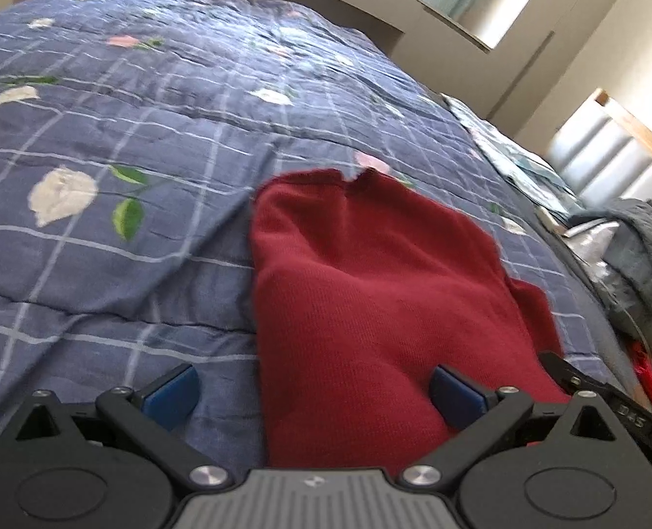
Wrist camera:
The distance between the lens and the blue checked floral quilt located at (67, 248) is 15.1 cm.
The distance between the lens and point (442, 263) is 23.3 cm.
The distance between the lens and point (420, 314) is 16.7 cm.
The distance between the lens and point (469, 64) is 164.1 cm.
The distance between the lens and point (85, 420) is 7.5 cm.
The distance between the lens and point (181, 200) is 21.2 cm.
